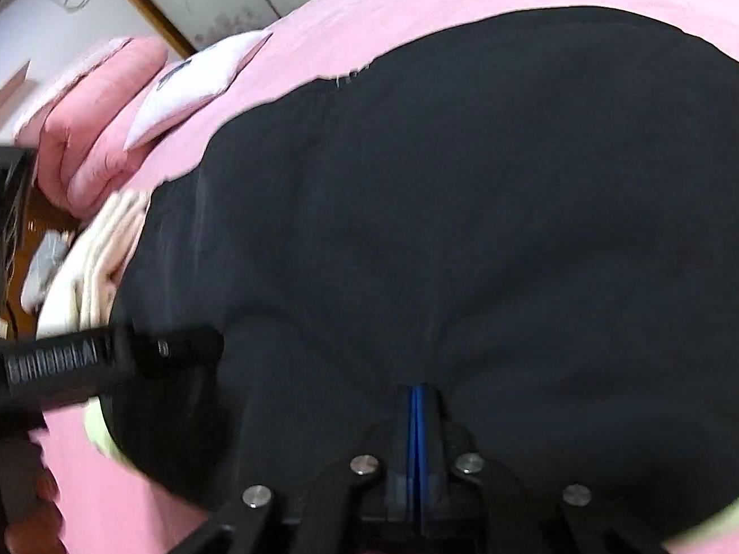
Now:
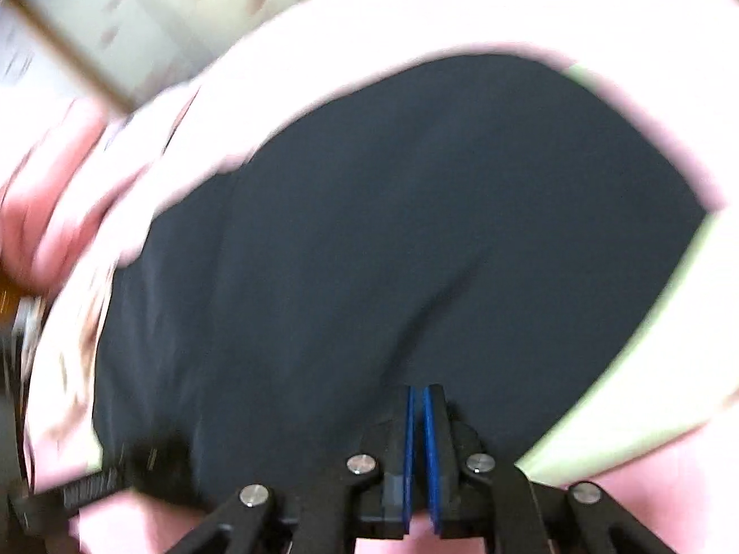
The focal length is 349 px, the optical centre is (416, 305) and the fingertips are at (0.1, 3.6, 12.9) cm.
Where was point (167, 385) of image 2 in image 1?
[203, 322]
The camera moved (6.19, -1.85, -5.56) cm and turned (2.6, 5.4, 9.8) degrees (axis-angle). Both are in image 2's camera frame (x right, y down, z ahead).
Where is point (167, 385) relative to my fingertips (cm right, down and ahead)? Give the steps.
In image 1: (203, 322)
Lens distortion: too large to triangulate
Depth ≈ 19.2 cm
Right of the camera ≈ -17.3 cm
Down from the camera ≈ 5.6 cm
From the fingertips = (right, down, depth) − fingertips = (-17.3, 5.6, 19.2) − (0.1, 3.6, 12.9) = (-17.4, 2.0, 6.3) cm
Is that point where the fingertips would close? no
